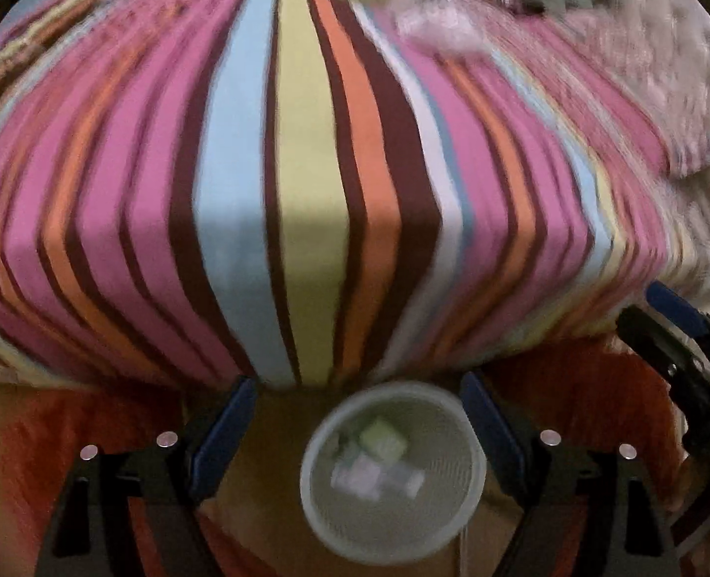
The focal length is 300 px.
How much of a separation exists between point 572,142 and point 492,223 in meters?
0.179

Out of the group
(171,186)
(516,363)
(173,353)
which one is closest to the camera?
(171,186)

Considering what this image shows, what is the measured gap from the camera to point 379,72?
0.539 feet

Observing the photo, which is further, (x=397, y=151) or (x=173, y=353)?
(x=173, y=353)

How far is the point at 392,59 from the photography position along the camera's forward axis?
0.177m

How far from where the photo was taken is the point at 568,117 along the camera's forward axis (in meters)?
0.243

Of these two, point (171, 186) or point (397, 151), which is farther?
point (397, 151)

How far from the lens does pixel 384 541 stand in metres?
0.301

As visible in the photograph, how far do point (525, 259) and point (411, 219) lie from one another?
90 millimetres

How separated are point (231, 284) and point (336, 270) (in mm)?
53

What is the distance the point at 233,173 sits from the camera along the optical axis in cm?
12.2

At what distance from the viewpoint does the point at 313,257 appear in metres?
0.142

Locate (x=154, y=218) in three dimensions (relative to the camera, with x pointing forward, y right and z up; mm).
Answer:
(111, -89, 32)

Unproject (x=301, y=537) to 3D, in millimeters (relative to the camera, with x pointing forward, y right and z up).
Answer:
(429, -104, -475)

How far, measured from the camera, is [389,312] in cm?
19.9

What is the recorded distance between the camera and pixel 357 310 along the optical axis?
0.190 metres

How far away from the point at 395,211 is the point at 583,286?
0.715 ft

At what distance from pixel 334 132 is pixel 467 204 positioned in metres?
0.079

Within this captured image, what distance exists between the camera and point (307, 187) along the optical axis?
129 millimetres

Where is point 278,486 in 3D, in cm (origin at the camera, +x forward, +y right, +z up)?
(46.3, -14.3, -36.6)

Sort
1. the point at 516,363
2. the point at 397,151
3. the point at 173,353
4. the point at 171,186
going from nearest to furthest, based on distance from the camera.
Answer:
the point at 171,186 → the point at 397,151 → the point at 173,353 → the point at 516,363

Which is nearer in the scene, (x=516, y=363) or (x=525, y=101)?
(x=525, y=101)

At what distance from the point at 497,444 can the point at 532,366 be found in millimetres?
413
